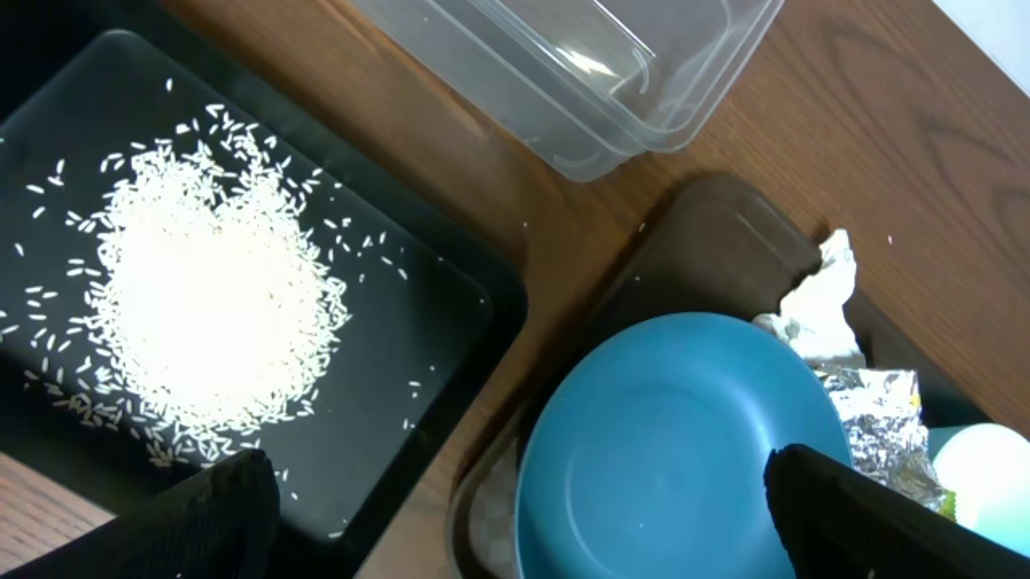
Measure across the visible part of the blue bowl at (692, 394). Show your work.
Actual size: about 18.6 cm
Opposite edges: (528, 446), (847, 446)
Size in the image = 847 - 528 = 319 px
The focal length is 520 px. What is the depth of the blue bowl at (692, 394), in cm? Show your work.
Distance from the camera = focal length * actual size / size in the image = 520 * 18.6 / 319 = 30.3 cm
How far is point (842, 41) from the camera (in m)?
0.399
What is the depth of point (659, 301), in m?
0.327
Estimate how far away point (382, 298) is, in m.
0.284
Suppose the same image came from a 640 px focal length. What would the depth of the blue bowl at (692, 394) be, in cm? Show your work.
Distance from the camera = focal length * actual size / size in the image = 640 * 18.6 / 319 = 37.3 cm
